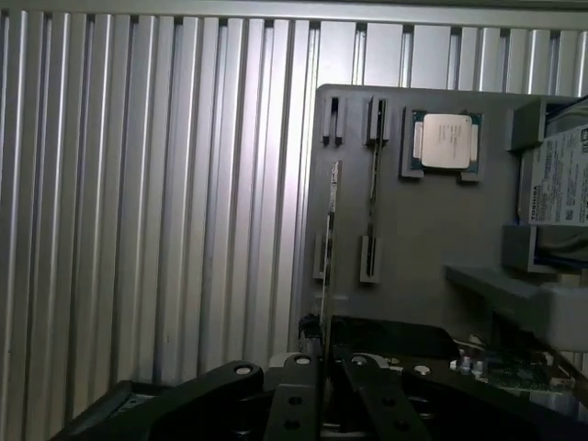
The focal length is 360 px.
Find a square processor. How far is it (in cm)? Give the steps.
Location: (444, 135)
Edge pixels: (415, 139), (472, 142)
Size in the image = √((472 − 415)² + (142 − 139)²) = 57 px
True size ≈ 4.3 cm
Distance = focal length × true size ÷ size in the image = 360 × 4.3 ÷ 57 = 27.2 cm
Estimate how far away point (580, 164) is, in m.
0.22
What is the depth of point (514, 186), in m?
0.29
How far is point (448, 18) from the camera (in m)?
0.30
